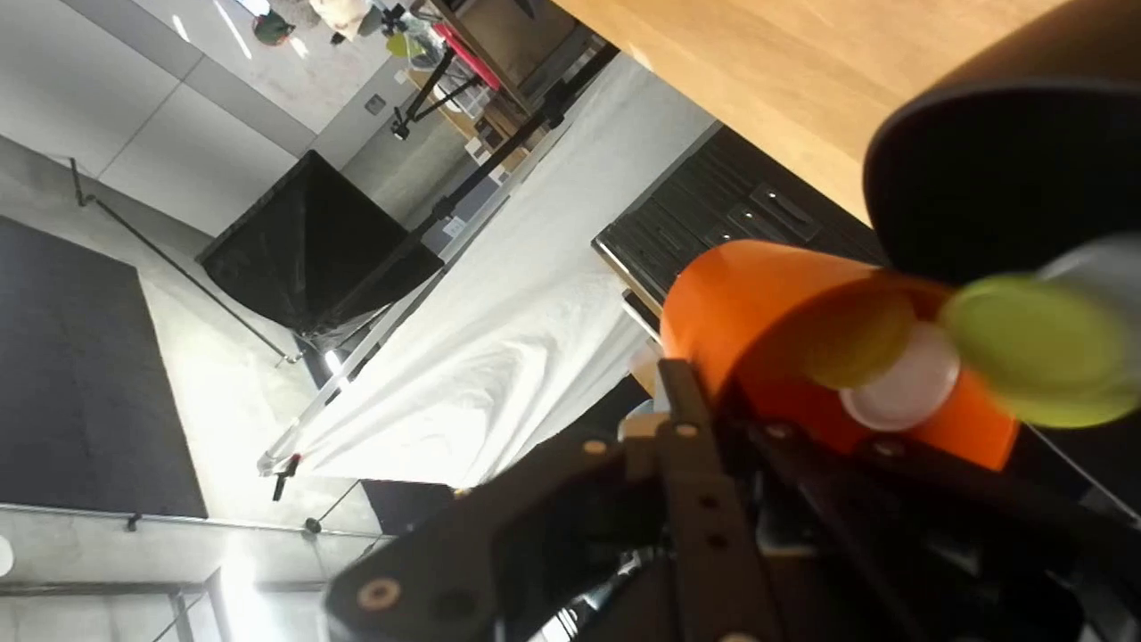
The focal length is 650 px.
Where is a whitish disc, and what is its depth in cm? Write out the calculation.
Pixel: (905, 383)
Edge pixels: (890, 366), (932, 415)
Apparent span = √((932 - 890)² + (415 - 366)²) = 65 px
Real span ≈ 1.5 cm
Distance = focal length · real span / apparent span = 650 · 1.5 / 65 = 15.0 cm
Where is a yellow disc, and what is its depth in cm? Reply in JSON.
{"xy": [859, 344], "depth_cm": 15.9}
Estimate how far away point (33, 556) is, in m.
2.774
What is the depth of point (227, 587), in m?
2.913
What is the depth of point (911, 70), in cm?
23.2
